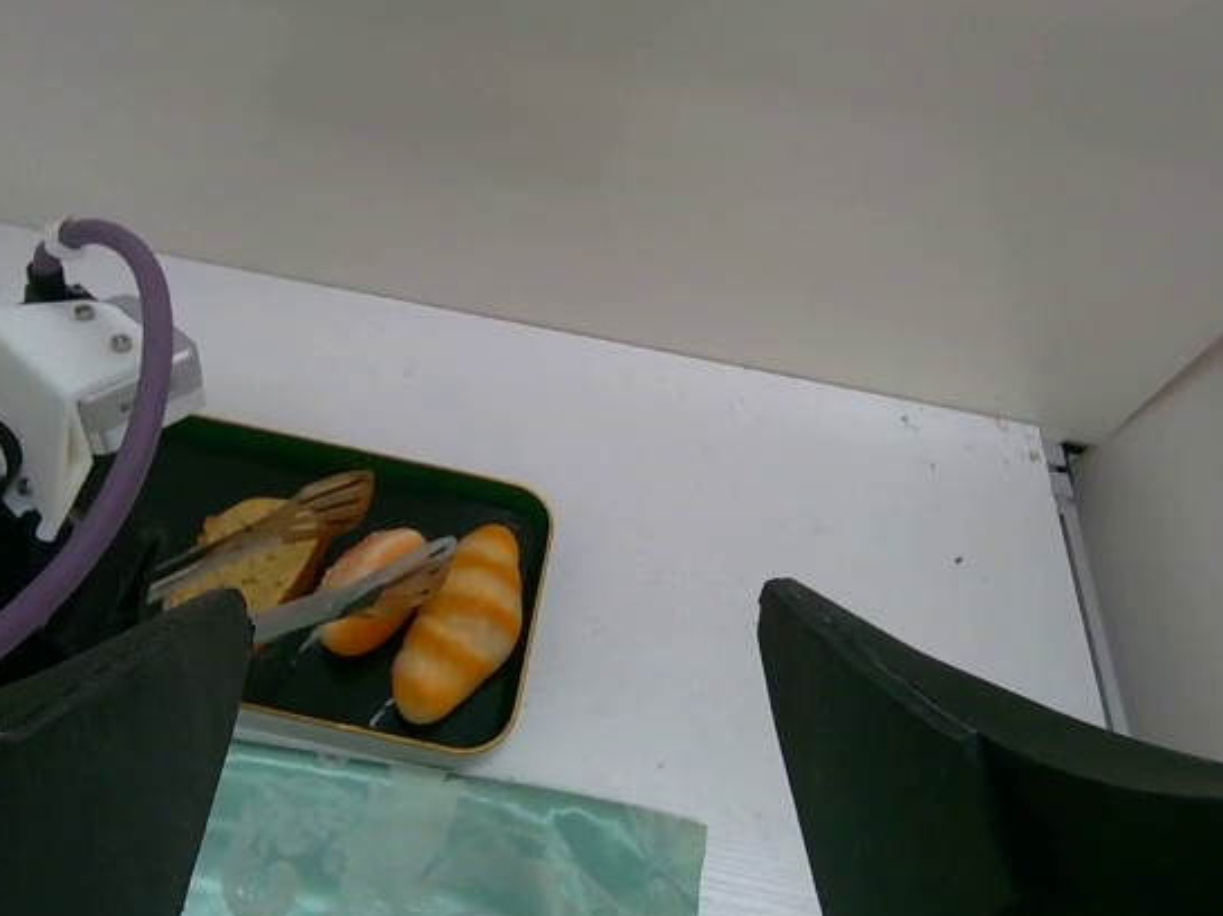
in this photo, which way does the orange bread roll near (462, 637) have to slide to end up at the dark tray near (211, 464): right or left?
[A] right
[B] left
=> B
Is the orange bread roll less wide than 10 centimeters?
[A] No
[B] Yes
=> B
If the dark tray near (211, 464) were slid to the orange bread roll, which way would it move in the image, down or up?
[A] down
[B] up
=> A
